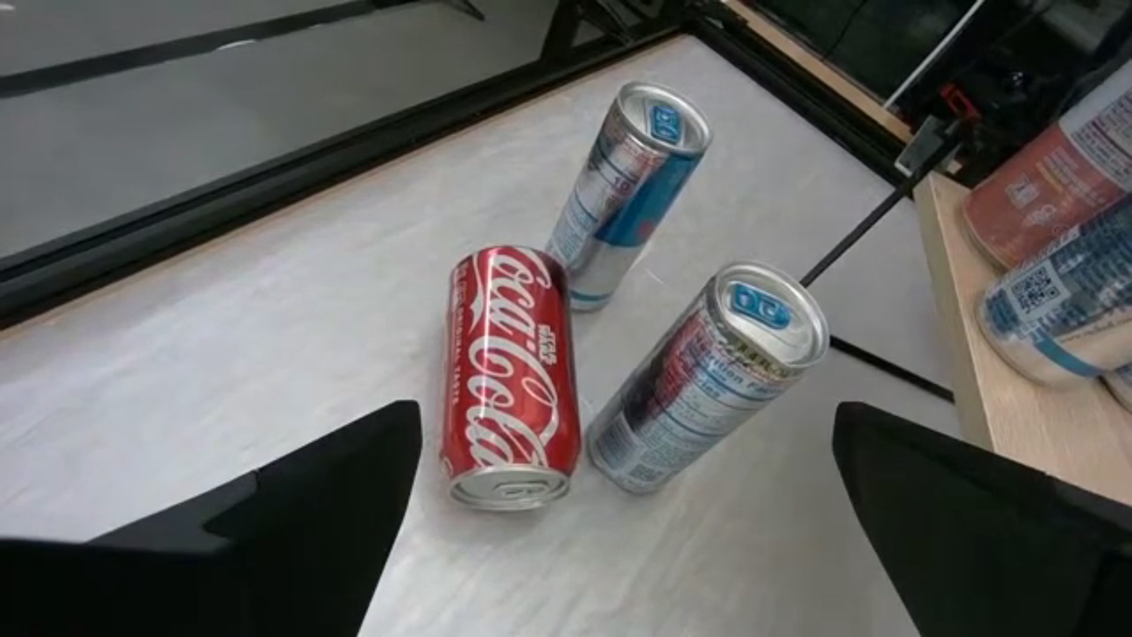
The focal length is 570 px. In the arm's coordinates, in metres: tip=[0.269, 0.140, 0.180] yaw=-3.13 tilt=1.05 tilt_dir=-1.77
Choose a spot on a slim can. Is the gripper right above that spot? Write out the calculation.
Slim can: at (1055, 308)
Spot straight below the gripper: (447, 617)
Offset right in the picture ≈ 0.185 m
Offset up in the picture ≈ 0.085 m
Picture right, in the arm's axes = (cos(yaw), sin(yaw)) = (cos(-3.13), sin(-3.13)) = (-1.000, -0.012)
Picture up, in the arm's axes = (-sin(yaw), cos(yaw)) = (0.012, -1.000)
Move = offset right × picture right + offset up × picture up = 0.185 × (-1.000, -0.012) + 0.085 × (0.012, -1.000) = (-0.184, -0.087) m
New position = tip + move = (0.269, 0.140) + (-0.184, -0.087) = (0.085, 0.053) m
Length of the move = √((-0.184)² + (-0.087)²) = 0.204 m
Lined up (within 0.02 m)? 0.204 ≥ 0.02, so no
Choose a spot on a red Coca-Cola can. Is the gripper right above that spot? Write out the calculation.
Red Coca-Cola can: at (513, 430)
Spot straight below the gripper: (447, 617)
Offset right in the picture ≈ 0.007 m
Offset up in the picture ≈ 0.059 m
Picture right, in the arm's axes = (cos(yaw), sin(yaw)) = (cos(-3.13), sin(-3.13)) = (-1.000, -0.012)
Picture up, in the arm's axes = (-sin(yaw), cos(yaw)) = (0.012, -1.000)
Move = offset right × picture right + offset up × picture up = 0.007 × (-1.000, -0.012) + 0.059 × (0.012, -1.000) = (-0.006, -0.059) m
New position = tip + move = (0.269, 0.140) + (-0.006, -0.059) = (0.263, 0.081) m
Length of the move = √((-0.006)² + (-0.059)²) = 0.059 m
Lined up (within 0.02 m)? 0.059 ≥ 0.02, so no
